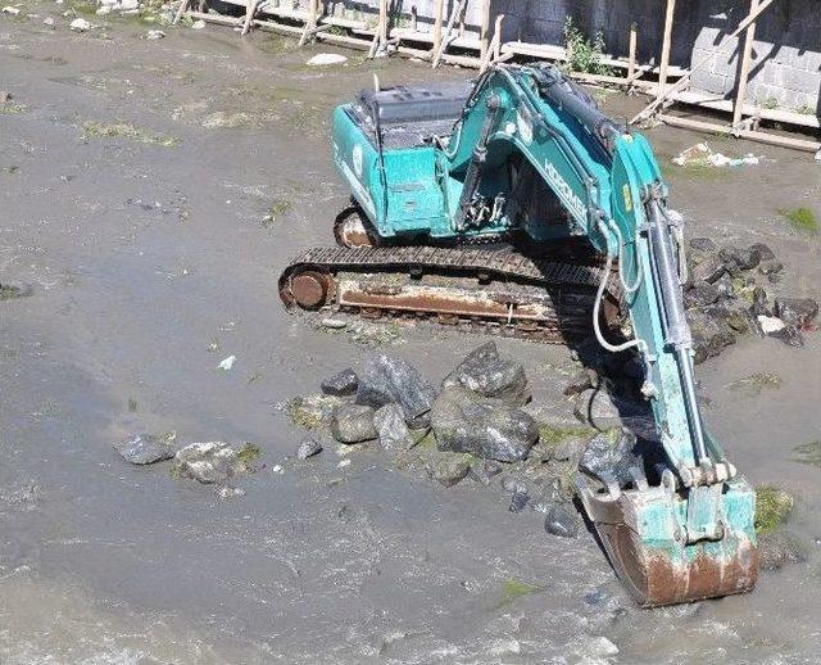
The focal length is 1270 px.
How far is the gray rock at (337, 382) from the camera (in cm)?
1075.8
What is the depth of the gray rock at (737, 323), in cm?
1185.9
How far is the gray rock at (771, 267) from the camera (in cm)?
1325.8
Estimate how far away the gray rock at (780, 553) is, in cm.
865.6
